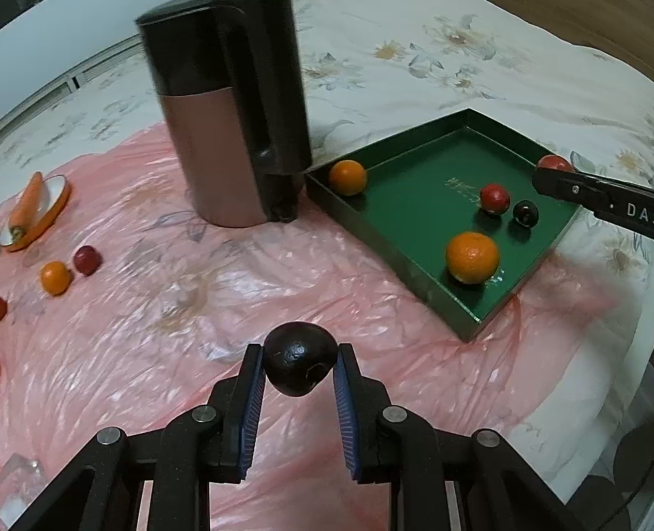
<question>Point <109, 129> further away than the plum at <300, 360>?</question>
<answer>yes</answer>
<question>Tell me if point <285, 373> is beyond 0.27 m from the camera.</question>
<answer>no</answer>
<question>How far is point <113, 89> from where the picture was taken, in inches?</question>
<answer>29.2 in</answer>
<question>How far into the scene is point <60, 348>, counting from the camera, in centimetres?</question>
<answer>22.4 cm</answer>
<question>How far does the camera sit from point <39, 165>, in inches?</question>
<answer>19.4 in</answer>
